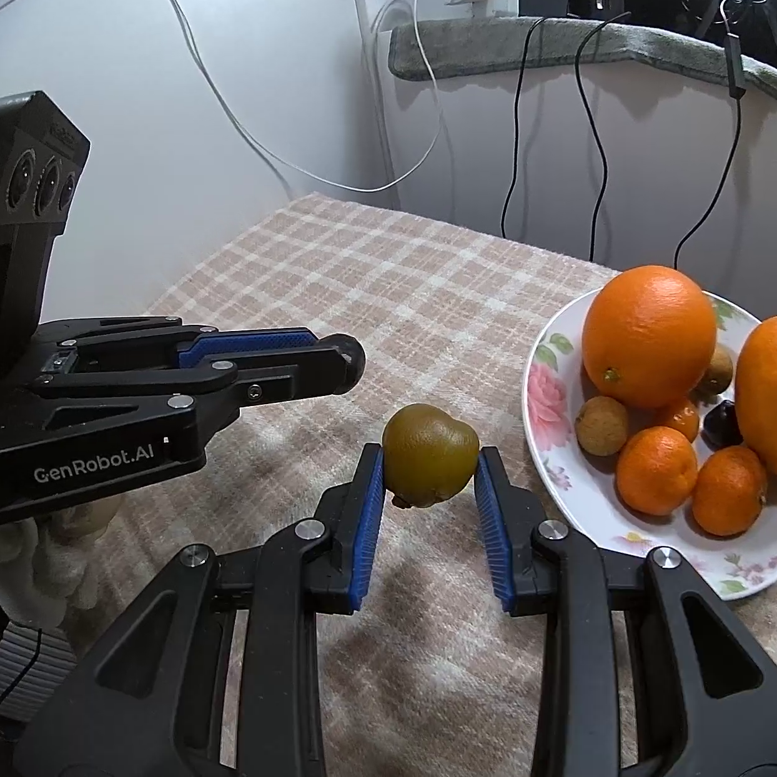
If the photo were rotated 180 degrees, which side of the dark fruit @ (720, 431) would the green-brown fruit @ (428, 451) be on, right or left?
right
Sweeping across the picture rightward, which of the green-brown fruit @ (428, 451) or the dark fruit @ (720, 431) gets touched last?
the dark fruit
